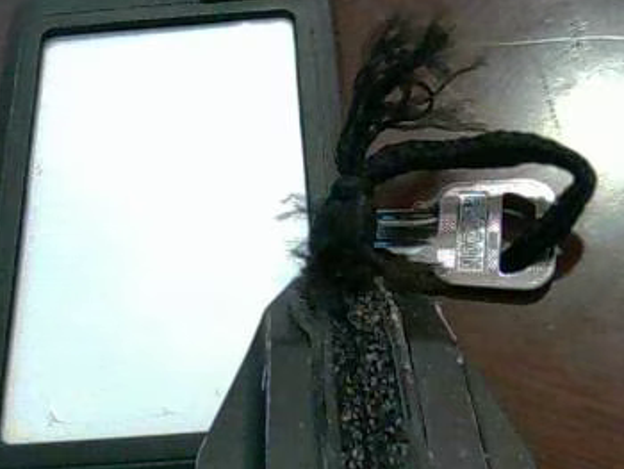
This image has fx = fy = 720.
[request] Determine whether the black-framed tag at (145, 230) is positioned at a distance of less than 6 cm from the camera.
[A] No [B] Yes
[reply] [A] No
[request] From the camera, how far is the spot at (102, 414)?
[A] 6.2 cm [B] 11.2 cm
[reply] [B] 11.2 cm
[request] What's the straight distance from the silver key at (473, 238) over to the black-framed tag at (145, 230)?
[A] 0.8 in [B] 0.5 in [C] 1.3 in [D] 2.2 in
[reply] [D] 2.2 in
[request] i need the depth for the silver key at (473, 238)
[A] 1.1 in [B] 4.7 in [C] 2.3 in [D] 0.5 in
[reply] [B] 4.7 in
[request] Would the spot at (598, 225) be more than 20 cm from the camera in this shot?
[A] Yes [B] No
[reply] [B] No
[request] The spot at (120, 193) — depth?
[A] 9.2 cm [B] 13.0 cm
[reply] [B] 13.0 cm
